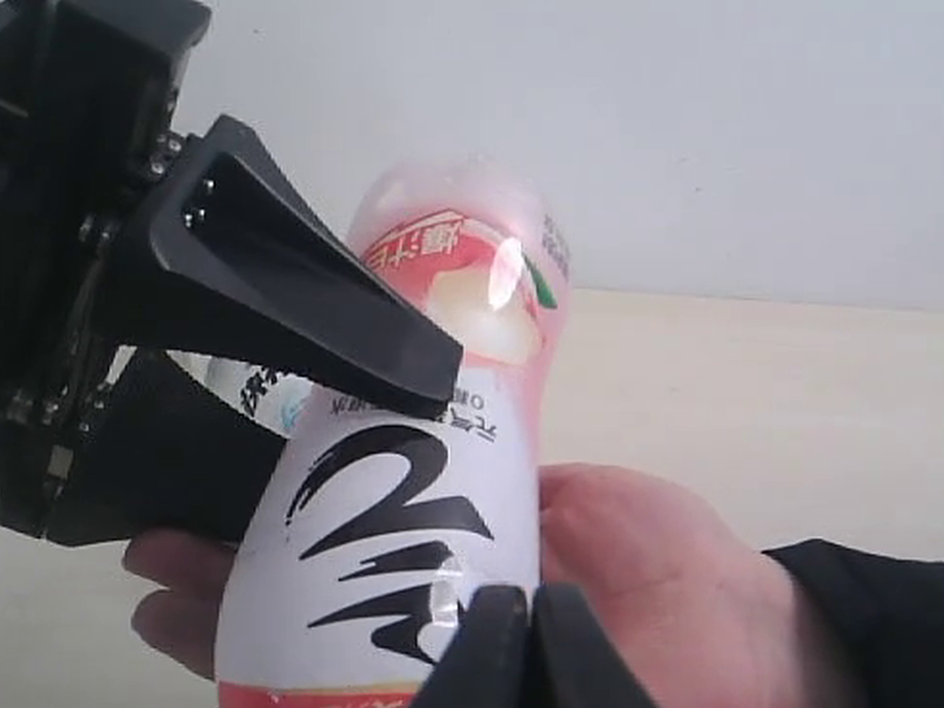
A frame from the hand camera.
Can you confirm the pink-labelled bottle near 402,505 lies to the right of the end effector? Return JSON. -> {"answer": false}
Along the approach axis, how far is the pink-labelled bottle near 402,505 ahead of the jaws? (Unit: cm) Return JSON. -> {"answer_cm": 4.3}
